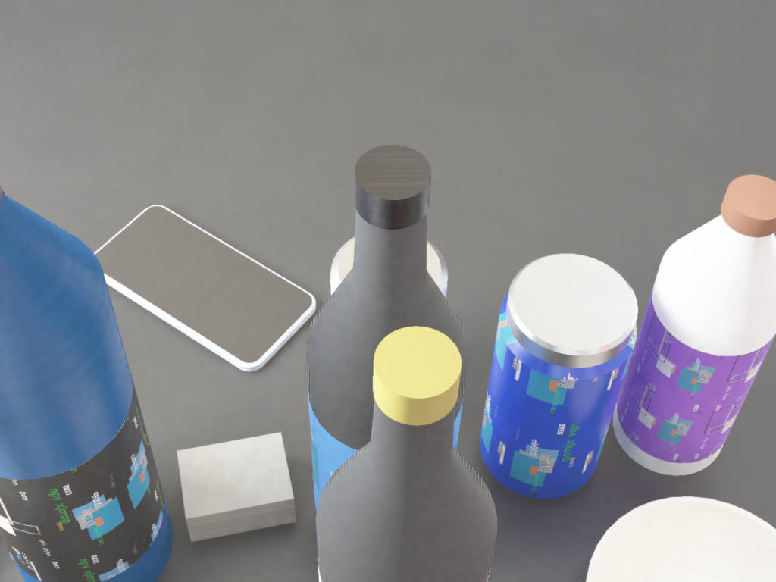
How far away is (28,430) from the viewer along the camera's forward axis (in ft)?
1.648

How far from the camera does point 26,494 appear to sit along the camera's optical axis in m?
0.543

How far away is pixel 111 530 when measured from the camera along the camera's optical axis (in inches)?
23.34

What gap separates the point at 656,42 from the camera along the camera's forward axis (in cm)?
97.1

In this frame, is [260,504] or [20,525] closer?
[20,525]

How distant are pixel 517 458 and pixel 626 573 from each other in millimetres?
89

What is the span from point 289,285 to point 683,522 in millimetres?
299

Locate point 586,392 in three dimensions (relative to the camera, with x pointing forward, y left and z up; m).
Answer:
(0.611, -0.104, -0.053)

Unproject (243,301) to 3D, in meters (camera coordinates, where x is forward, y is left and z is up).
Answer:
(0.784, 0.097, -0.007)

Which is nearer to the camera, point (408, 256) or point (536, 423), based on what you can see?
point (408, 256)

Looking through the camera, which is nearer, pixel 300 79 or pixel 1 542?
pixel 1 542

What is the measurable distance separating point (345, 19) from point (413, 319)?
539 millimetres

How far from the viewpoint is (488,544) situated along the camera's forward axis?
0.478 metres

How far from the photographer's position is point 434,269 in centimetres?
65.7

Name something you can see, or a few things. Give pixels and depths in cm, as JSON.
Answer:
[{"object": "jar", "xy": [556, 373], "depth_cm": 60.0}, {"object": "phone", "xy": [204, 287], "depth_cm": 79.1}]

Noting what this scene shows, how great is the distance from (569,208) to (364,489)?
0.448 meters

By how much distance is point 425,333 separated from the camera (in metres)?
0.407

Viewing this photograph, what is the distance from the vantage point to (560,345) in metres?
0.589
